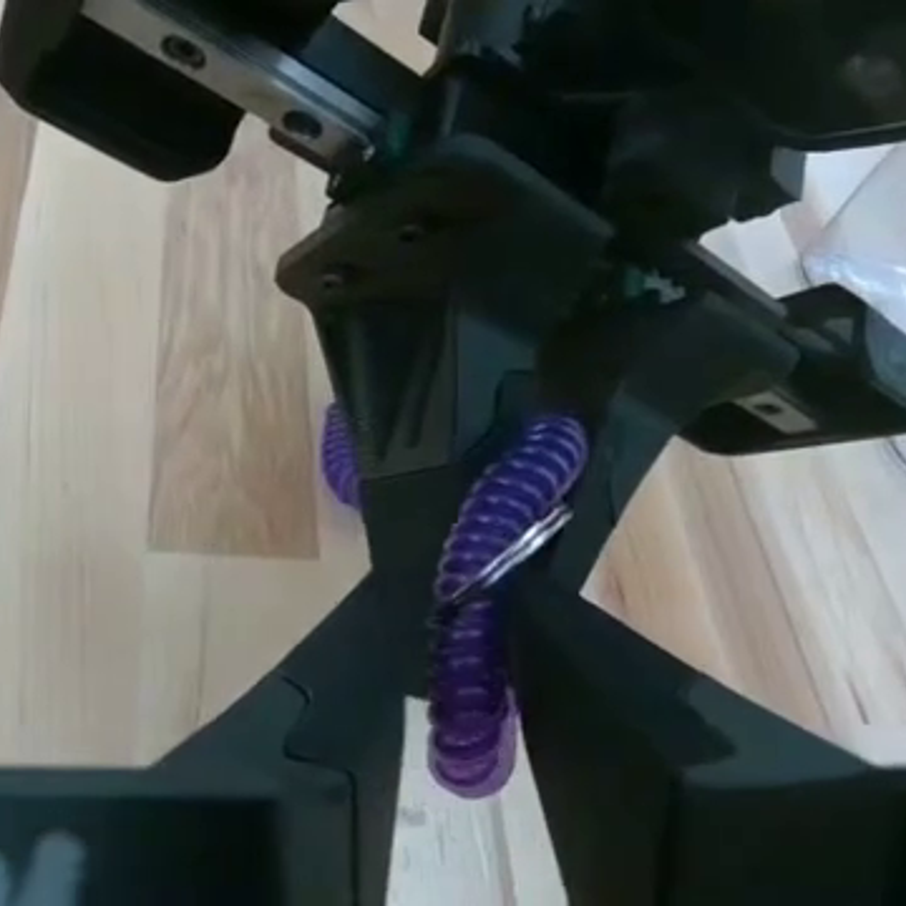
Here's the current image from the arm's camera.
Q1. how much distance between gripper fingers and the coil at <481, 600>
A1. 0.3 centimeters

